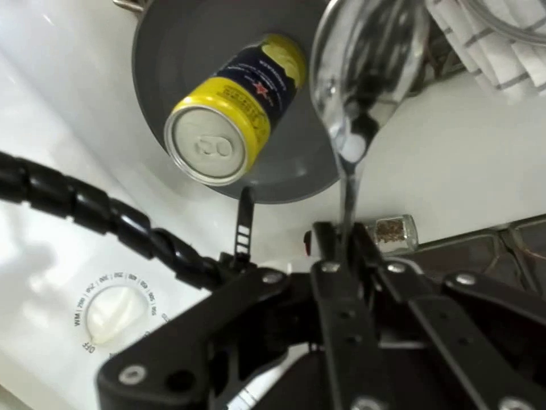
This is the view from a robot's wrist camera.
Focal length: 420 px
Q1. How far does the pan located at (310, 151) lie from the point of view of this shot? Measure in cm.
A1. 37.9

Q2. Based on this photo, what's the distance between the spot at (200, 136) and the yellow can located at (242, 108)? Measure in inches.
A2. 1.2

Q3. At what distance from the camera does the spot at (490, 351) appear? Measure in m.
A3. 0.083

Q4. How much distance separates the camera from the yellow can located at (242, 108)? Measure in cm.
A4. 24.3

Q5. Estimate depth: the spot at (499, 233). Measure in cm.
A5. 43.7

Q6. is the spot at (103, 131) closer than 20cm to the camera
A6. no

